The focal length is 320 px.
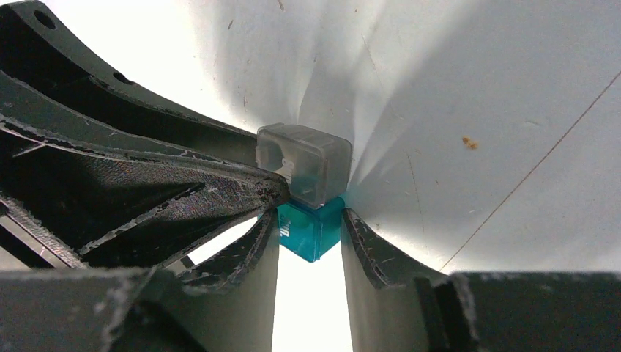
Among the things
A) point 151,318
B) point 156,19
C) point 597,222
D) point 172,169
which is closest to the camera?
point 151,318

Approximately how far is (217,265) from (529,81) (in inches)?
3.97

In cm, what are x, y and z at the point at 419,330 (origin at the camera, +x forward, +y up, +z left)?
(4.5, -2.2, -1.5)

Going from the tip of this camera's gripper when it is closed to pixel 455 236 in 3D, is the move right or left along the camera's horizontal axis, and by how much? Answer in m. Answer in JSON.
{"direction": "right", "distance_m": 0.055}

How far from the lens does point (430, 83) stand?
0.11 metres

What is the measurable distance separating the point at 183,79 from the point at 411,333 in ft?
0.69

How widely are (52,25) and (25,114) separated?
60 mm

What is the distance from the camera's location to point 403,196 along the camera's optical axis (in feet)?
0.42

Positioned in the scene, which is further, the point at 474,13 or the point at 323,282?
the point at 323,282

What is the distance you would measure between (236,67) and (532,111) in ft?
0.46

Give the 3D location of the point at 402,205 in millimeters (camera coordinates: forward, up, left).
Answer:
(130, -12, -37)

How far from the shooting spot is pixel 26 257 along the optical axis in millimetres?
110

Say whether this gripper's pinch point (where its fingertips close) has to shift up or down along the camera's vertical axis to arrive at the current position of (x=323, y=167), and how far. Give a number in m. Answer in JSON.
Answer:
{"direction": "up", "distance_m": 0.021}

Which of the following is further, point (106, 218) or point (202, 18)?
point (202, 18)

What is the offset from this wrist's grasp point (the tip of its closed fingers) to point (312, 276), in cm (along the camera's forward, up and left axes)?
(3.5, -4.1, 0.0)

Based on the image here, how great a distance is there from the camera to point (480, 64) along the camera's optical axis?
3.80 inches

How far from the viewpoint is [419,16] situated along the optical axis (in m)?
0.10

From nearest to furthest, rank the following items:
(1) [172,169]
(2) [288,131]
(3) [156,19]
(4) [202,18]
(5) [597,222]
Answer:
(5) [597,222] < (1) [172,169] < (2) [288,131] < (4) [202,18] < (3) [156,19]

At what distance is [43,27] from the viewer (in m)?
0.12

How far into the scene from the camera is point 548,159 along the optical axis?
0.09m

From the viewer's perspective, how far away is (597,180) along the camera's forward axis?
0.09m

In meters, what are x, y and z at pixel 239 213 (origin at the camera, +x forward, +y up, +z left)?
(0.135, -0.015, 0.031)

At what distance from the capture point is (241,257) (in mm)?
86

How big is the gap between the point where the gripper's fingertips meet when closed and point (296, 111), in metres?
0.05

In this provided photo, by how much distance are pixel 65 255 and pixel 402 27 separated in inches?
5.63

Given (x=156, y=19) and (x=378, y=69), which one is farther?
(x=156, y=19)

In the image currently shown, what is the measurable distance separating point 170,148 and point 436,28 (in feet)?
0.33
